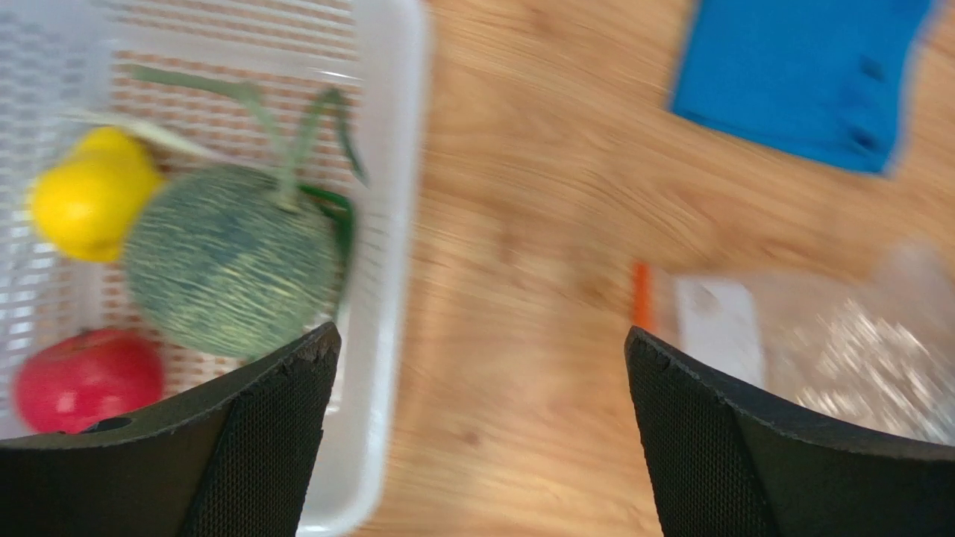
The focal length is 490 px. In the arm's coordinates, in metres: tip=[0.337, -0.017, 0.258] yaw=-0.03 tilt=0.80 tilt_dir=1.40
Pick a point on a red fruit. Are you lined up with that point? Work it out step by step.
Red fruit: pixel (91, 379)
Spot straight below the gripper: (440, 270)
Error right in the image ≈ -0.226 m
Error up in the image ≈ -0.064 m
Image right, in the arm's axes = (cos(yaw), sin(yaw)) = (cos(-0.03), sin(-0.03)) = (1.000, -0.030)
Image up, in the arm's axes = (-sin(yaw), cos(yaw)) = (0.030, 1.000)
Move = error right × image right + error up × image up = -0.226 × (1.000, -0.030) + (-0.064) × (0.030, 1.000) = (-0.228, -0.057) m
Goal = tip + move = (0.337, -0.017) + (-0.228, -0.057) = (0.109, -0.074) m
Length of the move = √((-0.228)² + (-0.057)²) = 0.235 m
Lined up (within 0.02 m)? 0.235 ≥ 0.02, so no
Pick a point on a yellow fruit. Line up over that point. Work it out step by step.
Yellow fruit: pixel (91, 196)
Spot straight below the gripper: (440, 270)
Error right in the image ≈ -0.215 m
Error up in the image ≈ 0.052 m
Image right, in the arm's axes = (cos(yaw), sin(yaw)) = (cos(-0.03), sin(-0.03)) = (1.000, -0.030)
Image up, in the arm's axes = (-sin(yaw), cos(yaw)) = (0.030, 1.000)
Move = error right × image right + error up × image up = -0.215 × (1.000, -0.030) + 0.052 × (0.030, 1.000) = (-0.213, 0.058) m
Goal = tip + move = (0.337, -0.017) + (-0.213, 0.058) = (0.124, 0.041) m
Length of the move = √((-0.213)² + 0.058²) = 0.221 m
Already lined up (within 0.02 m)? 0.221 ≥ 0.02, so no
